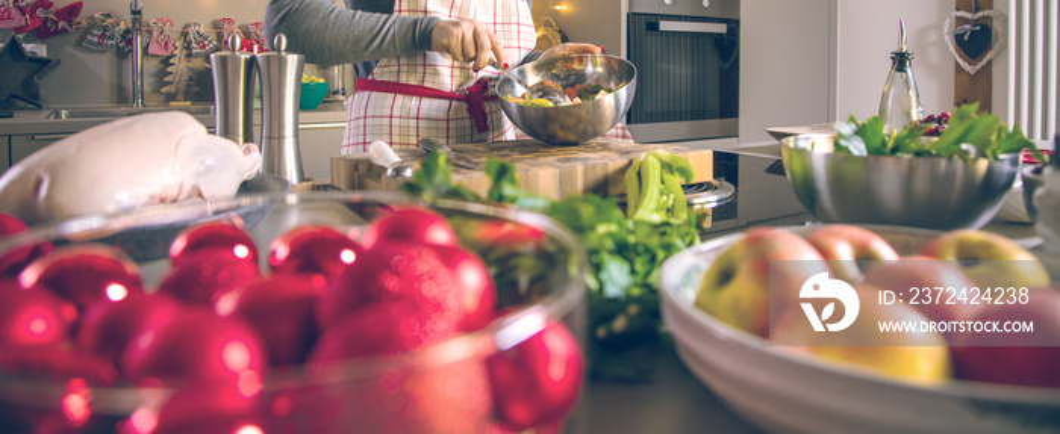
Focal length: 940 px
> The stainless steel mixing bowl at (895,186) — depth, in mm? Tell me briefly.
Looking through the camera, the stainless steel mixing bowl at (895,186) is about 871 mm away.
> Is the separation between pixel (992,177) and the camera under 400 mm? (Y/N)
N
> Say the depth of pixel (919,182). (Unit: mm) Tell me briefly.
From the lens, pixel (919,182) is about 862 mm away.
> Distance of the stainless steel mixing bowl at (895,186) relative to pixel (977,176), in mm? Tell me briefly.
Pixel (977,176) and the stainless steel mixing bowl at (895,186) sit about 72 mm from each other.
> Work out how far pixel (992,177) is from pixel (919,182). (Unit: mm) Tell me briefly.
A straight line from pixel (992,177) to pixel (919,182) would be 69 mm long.
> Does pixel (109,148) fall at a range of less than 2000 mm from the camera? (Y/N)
Y
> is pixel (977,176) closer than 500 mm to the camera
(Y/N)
N
